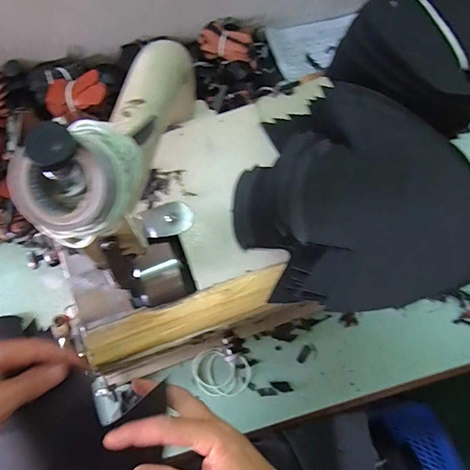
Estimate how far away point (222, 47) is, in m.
0.53
